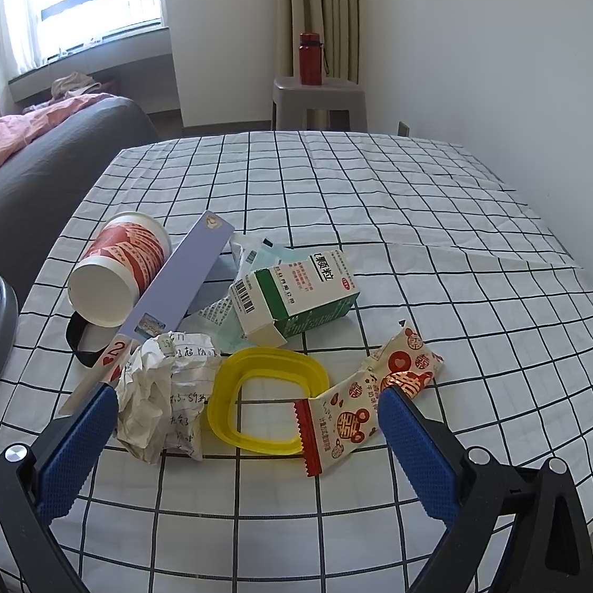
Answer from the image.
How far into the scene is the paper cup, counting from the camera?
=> Relative to the camera, the paper cup sits at a depth of 22.4 cm.
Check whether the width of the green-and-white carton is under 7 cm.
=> yes
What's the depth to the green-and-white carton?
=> The camera sees the green-and-white carton at a depth of 20.7 cm.
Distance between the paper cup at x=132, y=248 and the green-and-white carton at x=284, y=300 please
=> The estimated distance from the green-and-white carton at x=284, y=300 to the paper cup at x=132, y=248 is 11.6 cm.
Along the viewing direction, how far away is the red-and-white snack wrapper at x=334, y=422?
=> The z-distance from the camera to the red-and-white snack wrapper at x=334, y=422 is 16.6 cm.
